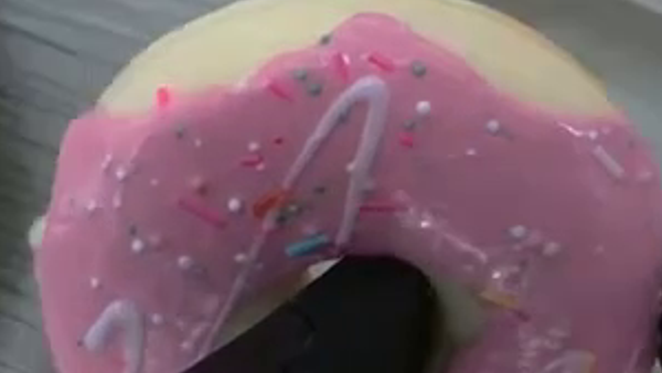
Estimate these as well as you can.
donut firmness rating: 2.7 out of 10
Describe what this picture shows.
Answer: A close-up of a donut with pink icing, colorful sprinkles and pale drizzled lines, with a dark object overlapping its center and a gray surface behind it.
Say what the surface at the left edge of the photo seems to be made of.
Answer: It looks like gray wood or a wood-grain material.
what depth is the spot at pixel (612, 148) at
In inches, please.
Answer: Roughly 3.2 inches from the viewpoint.
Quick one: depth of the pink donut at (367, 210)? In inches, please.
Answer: It's about 3.3 inches away.
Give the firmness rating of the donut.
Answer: The donut's firmness rating is 2.7 out of 10.
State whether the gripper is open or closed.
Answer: Can't tell from this view
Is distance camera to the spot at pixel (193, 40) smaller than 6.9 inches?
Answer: yes
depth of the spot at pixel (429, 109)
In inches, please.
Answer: The depth is 3.2 inches.
